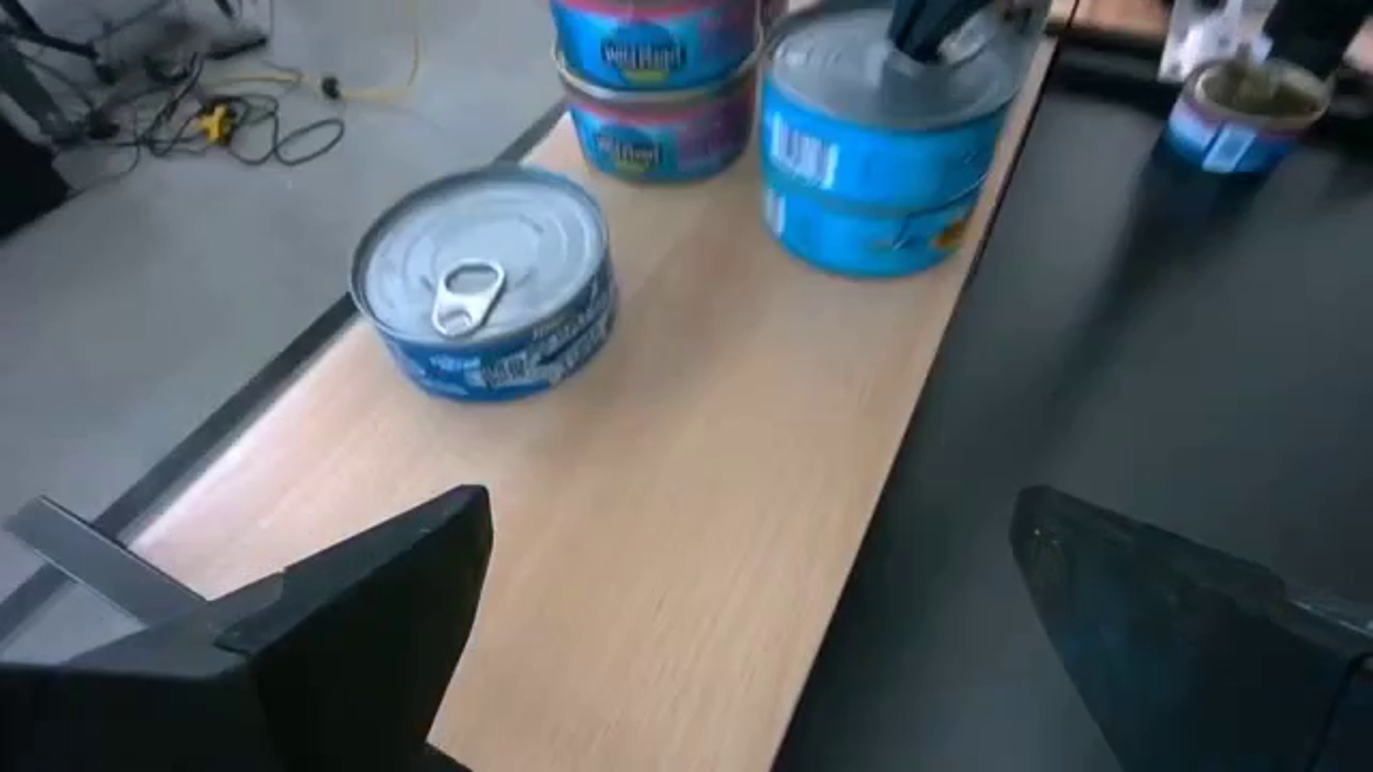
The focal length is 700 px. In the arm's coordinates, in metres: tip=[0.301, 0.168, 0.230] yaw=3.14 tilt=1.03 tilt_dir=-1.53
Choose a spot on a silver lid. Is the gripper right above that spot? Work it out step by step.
Silver lid: at (842, 71)
Going straight down, the gripper lands at: (756, 684)
Offset right in the image ≈ 0.038 m
Offset up in the image ≈ 0.172 m
Image right, in the arm's axes = (cos(yaw), sin(yaw)) = (cos(3.14), sin(3.14)) = (-1.000, 0.002)
Image up, in the arm's axes = (-sin(yaw), cos(yaw)) = (-0.002, -1.000)
Move = offset right × image right + offset up × image up = 0.038 × (-1.000, 0.002) + 0.172 × (-0.002, -1.000) = (-0.038, -0.172) m
Target = tip + move = (0.301, 0.168) + (-0.038, -0.172) = (0.263, -0.004) m
Distance to move = √((-0.038)² + (-0.172)²) = 0.176 m
Lined up (within 0.02 m)? 0.176 ≥ 0.02, so no
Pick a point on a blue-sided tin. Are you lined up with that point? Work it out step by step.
Blue-sided tin: at (483, 277)
Going straight down, the gripper lands at: (756, 684)
Offset right in the image ≈ -0.082 m
Offset up in the image ≈ 0.118 m
Image right, in the arm's axes = (cos(yaw), sin(yaw)) = (cos(3.14), sin(3.14)) = (-1.000, 0.002)
Image up, in the arm's axes = (-sin(yaw), cos(yaw)) = (-0.002, -1.000)
Move = offset right × image right + offset up × image up = -0.082 × (-1.000, 0.002) + 0.118 × (-0.002, -1.000) = (0.082, -0.118) m
Target = tip + move = (0.301, 0.168) + (0.082, -0.118) = (0.383, 0.050) m
Distance to move = √(0.082² + (-0.118)²) = 0.144 m
Lined up (within 0.02 m)? 0.144 ≥ 0.02, so no
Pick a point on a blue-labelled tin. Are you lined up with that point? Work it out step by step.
Blue-labelled tin: at (880, 121)
Going straight down, the gripper lands at: (756, 684)
Offset right in the image ≈ 0.046 m
Offset up in the image ≈ 0.146 m
Image right, in the arm's axes = (cos(yaw), sin(yaw)) = (cos(3.14), sin(3.14)) = (-1.000, 0.002)
Image up, in the arm's axes = (-sin(yaw), cos(yaw)) = (-0.002, -1.000)
Move = offset right × image right + offset up × image up = 0.046 × (-1.000, 0.002) + 0.146 × (-0.002, -1.000) = (-0.046, -0.146) m
Target = tip + move = (0.301, 0.168) + (-0.046, -0.146) = (0.255, 0.022) m
Distance to move = √((-0.046)² + (-0.146)²) = 0.153 m
Lined up (within 0.02 m)? 0.153 ≥ 0.02, so no
